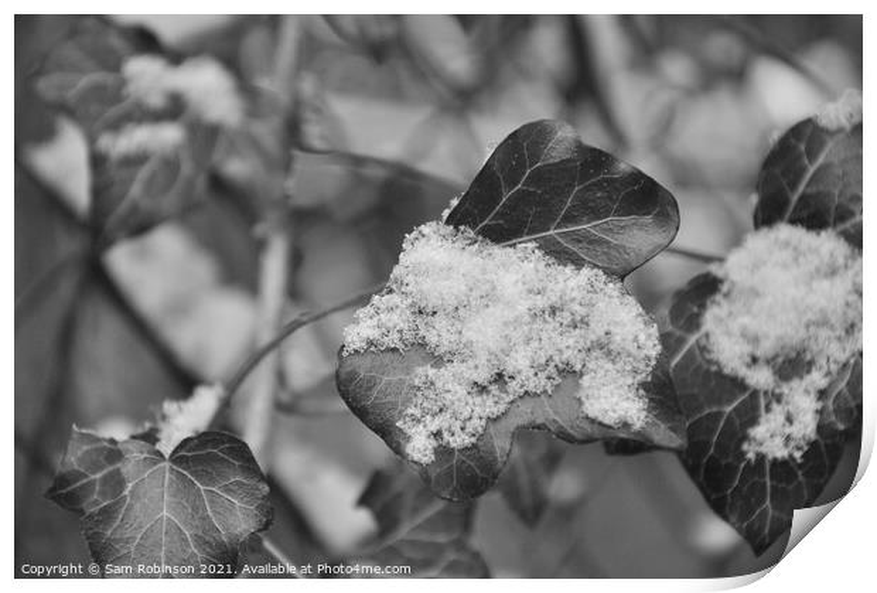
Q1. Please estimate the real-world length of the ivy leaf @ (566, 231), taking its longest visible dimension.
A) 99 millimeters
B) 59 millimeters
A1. B

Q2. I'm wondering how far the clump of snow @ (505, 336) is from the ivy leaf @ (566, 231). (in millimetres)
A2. 19 millimeters

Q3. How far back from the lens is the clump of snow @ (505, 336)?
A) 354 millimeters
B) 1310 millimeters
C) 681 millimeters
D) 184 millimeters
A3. D

